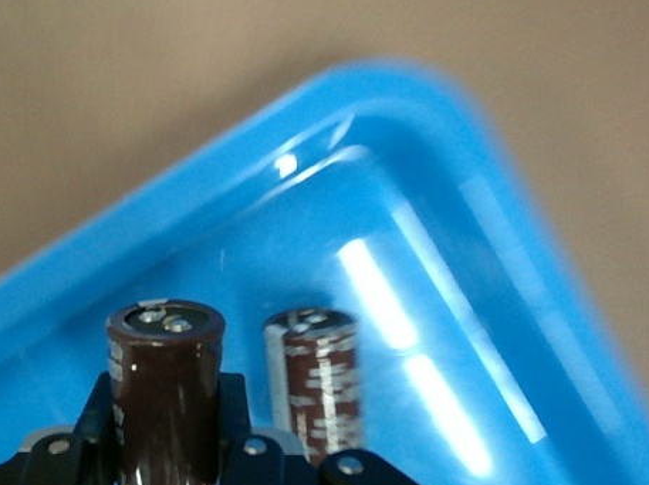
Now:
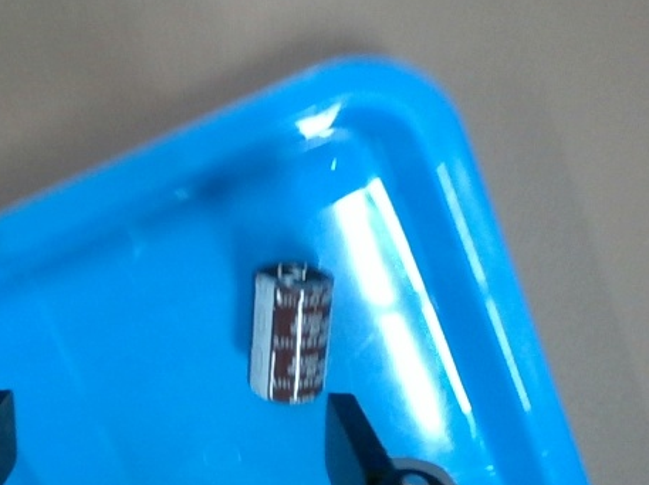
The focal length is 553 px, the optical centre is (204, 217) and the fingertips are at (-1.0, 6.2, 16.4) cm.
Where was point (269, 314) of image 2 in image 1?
[281, 369]
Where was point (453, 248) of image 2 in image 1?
[496, 264]
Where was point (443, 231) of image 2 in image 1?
[482, 246]
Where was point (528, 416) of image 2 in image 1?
[620, 438]
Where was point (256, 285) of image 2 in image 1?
[265, 339]
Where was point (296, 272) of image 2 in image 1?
[312, 319]
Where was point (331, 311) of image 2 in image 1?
[359, 358]
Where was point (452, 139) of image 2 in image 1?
[476, 137]
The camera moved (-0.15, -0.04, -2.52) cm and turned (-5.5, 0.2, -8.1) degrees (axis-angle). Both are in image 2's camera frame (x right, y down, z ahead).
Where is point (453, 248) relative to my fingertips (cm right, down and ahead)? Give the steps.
Match in image 1: (496, 264)
Lens distortion: small
Corrected for the turn = (496, 264) rotated by (5.5, -0.2, 8.1) degrees = (486, 251)
Shift in x = 486 - 453 = 33 px
Pixels from centre = 486 - 204 = 282 px
Depth = (focal length * move right - pixels from centre * move ahead) / shift = (553 * (-0.15) - 282 * (-2.52)) / 33 = (-82.95 - (-710.64)) / 33 = 627.69 / 33 = 19.0 cm
Right of the camera = (x - centre x) * depth / focal length = (453 - 204) * 19.0 / 553 = 8.6 cm
Down from the camera = (y - centre y) * depth / focal length = (248 - 217) * 19.0 / 553 = 1.1 cm
From the fingertips = (right, down, depth) - fingertips = (8.6, 1.1, 19.0) - (-1.0, 6.2, 16.4) = (9.6, -5.1, 2.6) cm
Would the fingertips close on that exact spot? no
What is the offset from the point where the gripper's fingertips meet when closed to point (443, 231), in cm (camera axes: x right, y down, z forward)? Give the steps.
Match in image 1: (482, 246)
Lens distortion: small
Corrected for the turn = (482, 246) rotated by (5.5, -0.2, 8.1) degrees = (475, 232)
Shift in x = 475 - 443 = 32 px
Pixels from centre = 475 - 204 = 271 px
Depth = (focal length * move right - pixels from centre * move ahead) / shift = (553 * (-0.15) - 271 * (-2.52)) / 32 = (-82.95 - (-682.92)) / 32 = 599.97 / 32 = 18.7 cm
Right of the camera = (x - centre x) * depth / focal length = (443 - 204) * 18.7 / 553 = 8.1 cm
Down from the camera = (y - centre y) * depth / focal length = (231 - 217) * 18.7 / 553 = 0.5 cm
From the fingertips = (right, down, depth) - fingertips = (8.1, 0.5, 18.7) - (-1.0, 6.2, 16.4) = (9.1, -5.7, 2.3) cm
Would the fingertips close on that exact spot? no
